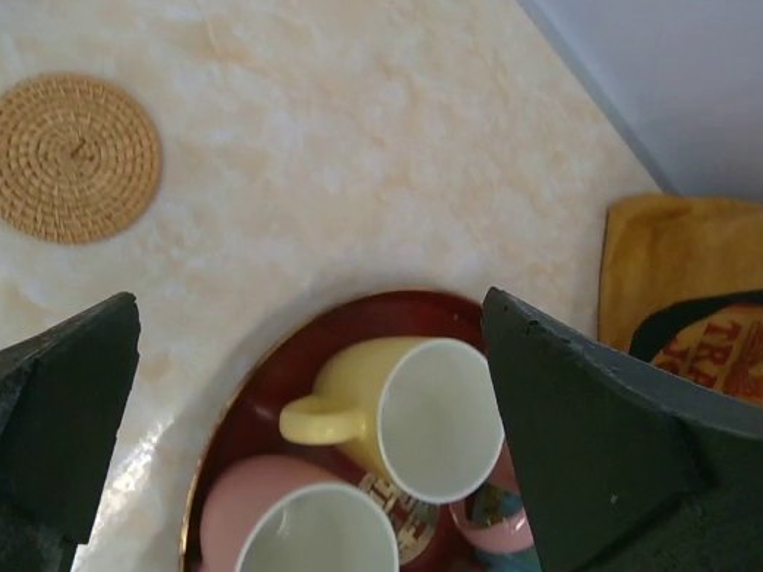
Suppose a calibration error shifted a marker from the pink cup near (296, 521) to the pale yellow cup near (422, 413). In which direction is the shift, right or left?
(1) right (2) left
(1) right
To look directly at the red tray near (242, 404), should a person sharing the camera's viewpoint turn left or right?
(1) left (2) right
(1) left
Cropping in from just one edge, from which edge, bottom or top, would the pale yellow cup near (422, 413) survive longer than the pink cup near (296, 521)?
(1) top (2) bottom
(2) bottom
